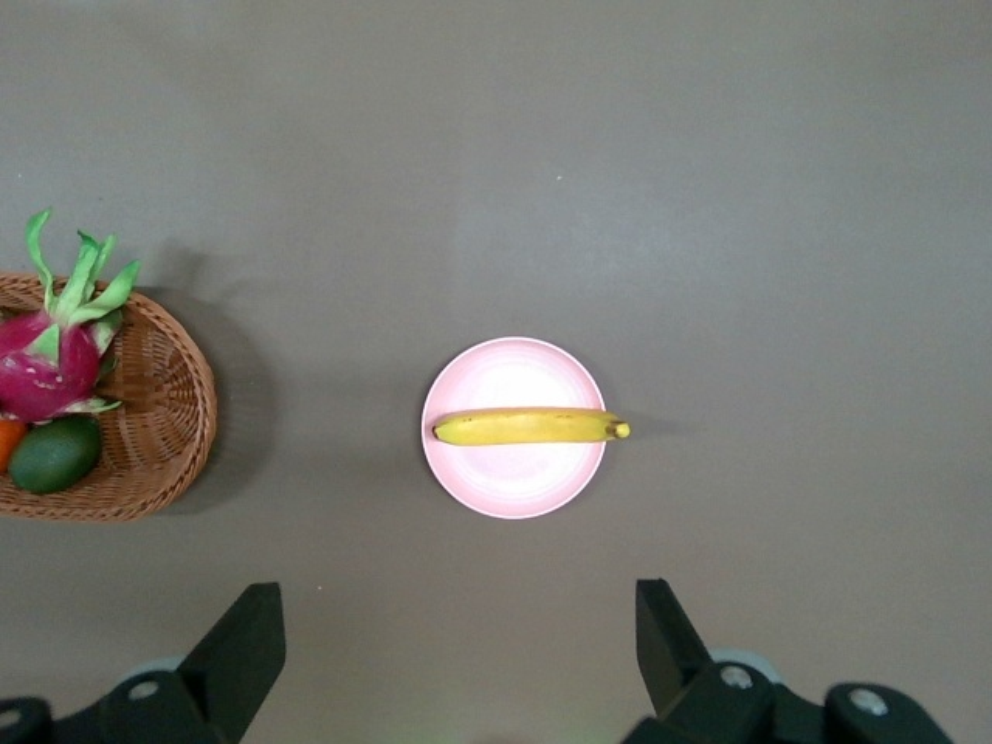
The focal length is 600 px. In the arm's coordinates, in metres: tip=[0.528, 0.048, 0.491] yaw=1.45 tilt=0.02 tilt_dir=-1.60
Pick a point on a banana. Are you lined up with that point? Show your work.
Banana: pixel (487, 425)
Going straight down, the gripper lands at: (492, 377)
Error right in the image ~ -0.005 m
Error up in the image ~ -0.042 m
Image right, in the arm's axes = (cos(yaw), sin(yaw)) = (cos(1.45), sin(1.45)) = (0.121, 0.993)
Image up, in the arm's axes = (-sin(yaw), cos(yaw)) = (-0.993, 0.121)
Move = error right * image right + error up * image up = -0.005 * (0.121, 0.993) + (-0.042) * (-0.993, 0.121) = (0.041, -0.010) m
Target = tip + move = (0.528, 0.048) + (0.041, -0.010) = (0.569, 0.038) m
Distance to move = sqrt(0.041**2 + (-0.010)**2) = 0.042 m
Lined up (within 0.02 m)? 0.042 >= 0.02, so no
